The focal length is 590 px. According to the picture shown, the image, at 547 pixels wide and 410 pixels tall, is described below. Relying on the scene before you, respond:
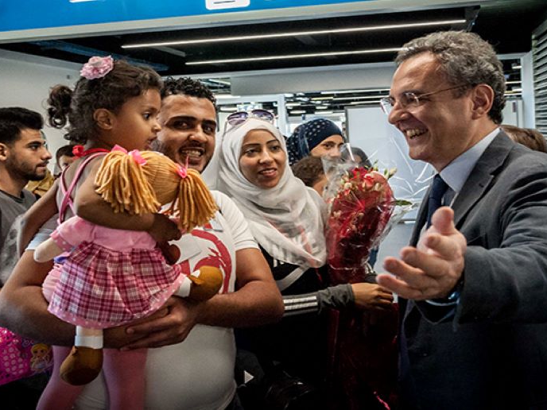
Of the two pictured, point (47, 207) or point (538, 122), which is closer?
point (47, 207)

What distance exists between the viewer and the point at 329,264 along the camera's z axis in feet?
7.47

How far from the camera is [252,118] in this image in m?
2.50

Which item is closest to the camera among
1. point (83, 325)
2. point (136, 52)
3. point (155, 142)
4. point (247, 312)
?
point (83, 325)

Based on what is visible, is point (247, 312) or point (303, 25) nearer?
point (247, 312)

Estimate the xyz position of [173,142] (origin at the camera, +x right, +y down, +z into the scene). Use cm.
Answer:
(-36, -22, 207)

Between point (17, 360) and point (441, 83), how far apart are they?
153 centimetres

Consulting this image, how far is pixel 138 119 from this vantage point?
1590 millimetres

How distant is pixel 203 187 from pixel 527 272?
70 centimetres

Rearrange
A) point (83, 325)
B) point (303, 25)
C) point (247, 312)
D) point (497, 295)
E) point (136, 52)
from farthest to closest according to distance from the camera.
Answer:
point (136, 52) → point (303, 25) → point (247, 312) → point (83, 325) → point (497, 295)

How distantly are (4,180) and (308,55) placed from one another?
8.57m

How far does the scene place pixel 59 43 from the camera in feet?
26.3

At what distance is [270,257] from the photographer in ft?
7.19

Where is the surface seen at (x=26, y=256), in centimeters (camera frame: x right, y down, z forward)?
(-60, 13, 140)

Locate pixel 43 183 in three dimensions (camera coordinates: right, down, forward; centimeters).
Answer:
(-188, -17, 467)

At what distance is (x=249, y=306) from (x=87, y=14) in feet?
7.04

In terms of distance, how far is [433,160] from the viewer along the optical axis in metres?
1.71

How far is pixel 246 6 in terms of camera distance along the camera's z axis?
2.86 metres

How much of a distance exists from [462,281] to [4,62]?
28.6 ft

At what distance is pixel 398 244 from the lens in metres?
6.83

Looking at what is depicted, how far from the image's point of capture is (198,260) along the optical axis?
156 cm

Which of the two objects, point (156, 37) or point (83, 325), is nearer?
point (83, 325)

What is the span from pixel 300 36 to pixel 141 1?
289 inches
